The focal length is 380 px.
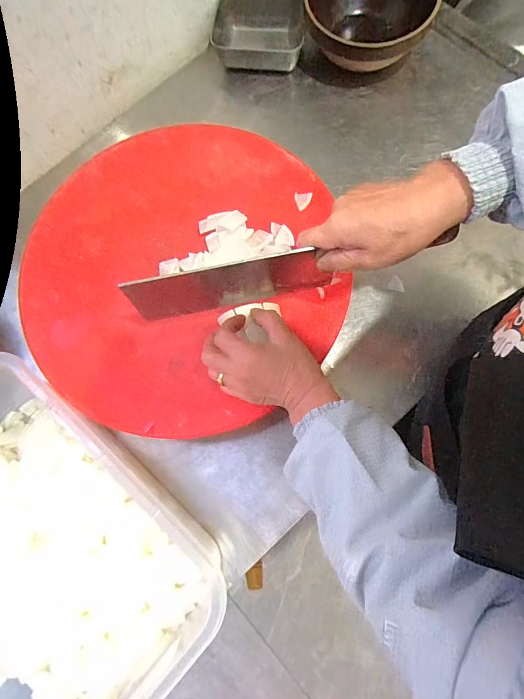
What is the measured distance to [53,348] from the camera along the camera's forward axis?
44.3cm

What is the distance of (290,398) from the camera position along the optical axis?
36.2 cm

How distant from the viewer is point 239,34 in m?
0.608

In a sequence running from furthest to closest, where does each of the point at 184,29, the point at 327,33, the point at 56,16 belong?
the point at 184,29, the point at 327,33, the point at 56,16

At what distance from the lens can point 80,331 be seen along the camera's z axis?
1.473 feet

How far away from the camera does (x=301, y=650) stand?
1058mm

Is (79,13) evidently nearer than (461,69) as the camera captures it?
Yes

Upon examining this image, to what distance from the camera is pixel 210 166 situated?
0.495 m

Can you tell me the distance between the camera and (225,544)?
1.393ft

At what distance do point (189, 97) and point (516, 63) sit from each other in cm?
50.5

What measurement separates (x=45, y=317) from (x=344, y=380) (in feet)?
1.219

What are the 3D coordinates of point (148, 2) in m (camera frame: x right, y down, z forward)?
(-0.153, -0.468, 0.507)

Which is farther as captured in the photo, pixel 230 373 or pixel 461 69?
pixel 461 69

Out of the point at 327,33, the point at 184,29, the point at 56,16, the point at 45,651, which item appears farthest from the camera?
the point at 184,29

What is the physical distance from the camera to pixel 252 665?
1.038 m

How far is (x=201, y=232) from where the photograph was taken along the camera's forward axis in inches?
18.27

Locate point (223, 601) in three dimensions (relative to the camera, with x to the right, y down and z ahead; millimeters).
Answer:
(-34, 220, 328)

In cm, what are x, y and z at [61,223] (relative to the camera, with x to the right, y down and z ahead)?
(-26.1, -16.3, 48.8)

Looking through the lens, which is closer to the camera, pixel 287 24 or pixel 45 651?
pixel 45 651

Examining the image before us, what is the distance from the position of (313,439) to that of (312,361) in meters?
0.088

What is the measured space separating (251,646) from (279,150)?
122.0 cm

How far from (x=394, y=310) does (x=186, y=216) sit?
0.293 meters

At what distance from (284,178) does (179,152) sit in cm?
14.9
